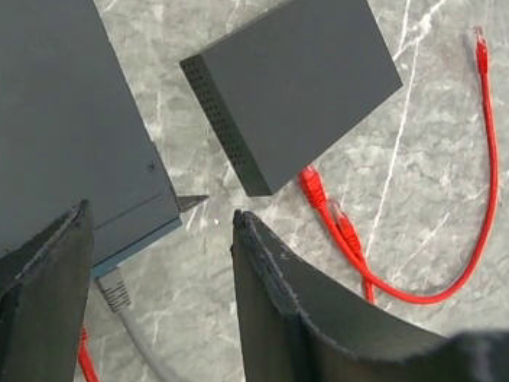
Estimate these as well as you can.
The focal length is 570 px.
- the small black box at (291, 80) width (real): 10 cm
- the small black box at (291, 80) camera range: 37 cm
